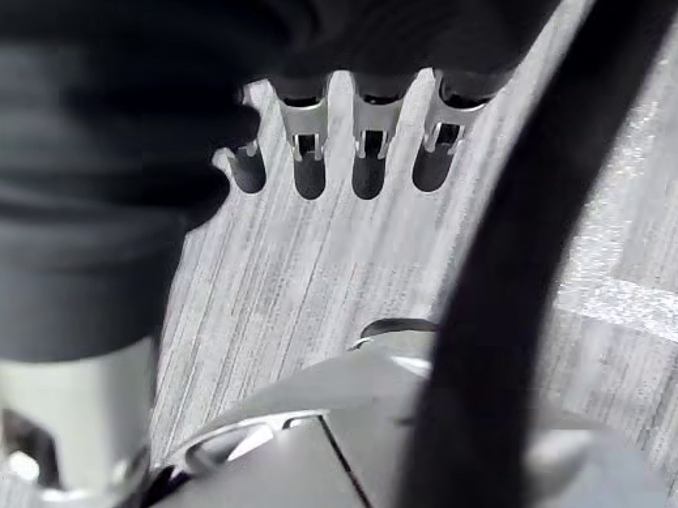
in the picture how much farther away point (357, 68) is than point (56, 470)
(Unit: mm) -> 27
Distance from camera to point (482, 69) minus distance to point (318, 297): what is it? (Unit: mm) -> -640
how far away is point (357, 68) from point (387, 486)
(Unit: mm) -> 98
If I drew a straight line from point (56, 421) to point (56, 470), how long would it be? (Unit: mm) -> 11
